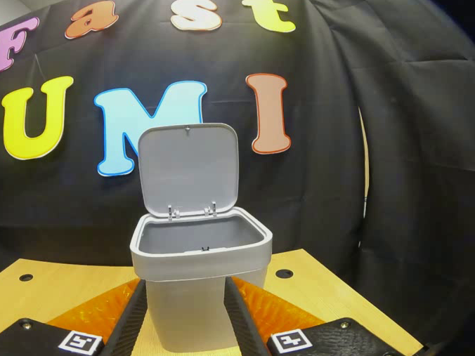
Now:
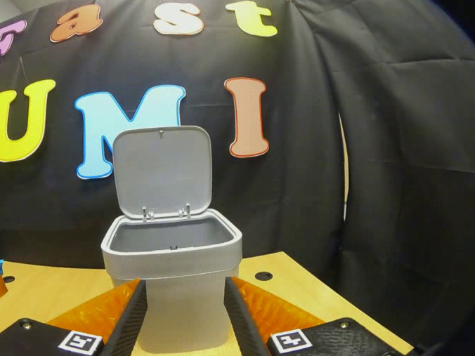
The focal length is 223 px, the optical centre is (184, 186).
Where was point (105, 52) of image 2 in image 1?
[123, 48]
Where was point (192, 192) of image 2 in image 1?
[218, 190]
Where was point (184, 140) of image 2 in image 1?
[210, 137]
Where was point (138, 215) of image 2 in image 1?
[164, 214]
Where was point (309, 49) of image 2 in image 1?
[328, 45]
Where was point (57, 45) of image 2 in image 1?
[73, 41]
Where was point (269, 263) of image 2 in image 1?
[290, 261]
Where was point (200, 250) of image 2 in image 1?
[233, 251]
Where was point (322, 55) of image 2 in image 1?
[341, 51]
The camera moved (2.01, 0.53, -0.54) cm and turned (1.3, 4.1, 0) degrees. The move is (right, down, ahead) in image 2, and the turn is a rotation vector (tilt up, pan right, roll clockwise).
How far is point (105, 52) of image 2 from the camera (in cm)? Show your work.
Same point in image 1: (123, 48)
Lens distortion: too large to triangulate
Depth by eye ≈ 58.9 cm
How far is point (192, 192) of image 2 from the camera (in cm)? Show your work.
Same point in image 1: (218, 190)
Lens distortion: small
Without the rotation = (218, 190) rotated by (-1.3, -4.1, 0) degrees = (202, 195)
Parallax in x = 202 - 192 = 10 px
Pixels from centre = 202 - 184 = 18 px
Depth = (focal length · move right - pixels from centre · move ahead) / parallax = (223 · 2.01 - 18 · (-0.54)) / 10 = (448.23 - (-9.72)) / 10 = 457.95 / 10 = 45.8 cm
